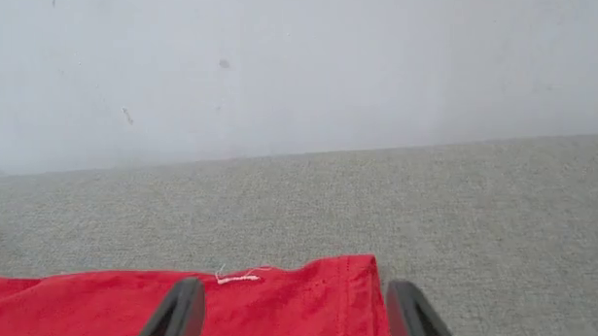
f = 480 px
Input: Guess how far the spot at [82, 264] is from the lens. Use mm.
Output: 301 mm or so.
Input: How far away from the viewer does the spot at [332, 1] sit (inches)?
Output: Around 18.2 in.
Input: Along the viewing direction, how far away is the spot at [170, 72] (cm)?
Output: Around 51.8 cm.
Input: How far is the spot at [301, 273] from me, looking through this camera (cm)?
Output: I'd say 26.1 cm.
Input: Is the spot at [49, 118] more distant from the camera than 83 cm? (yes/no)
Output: No.
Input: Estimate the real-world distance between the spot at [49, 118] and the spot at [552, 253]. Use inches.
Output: Roughly 21.1 in in a straight line.
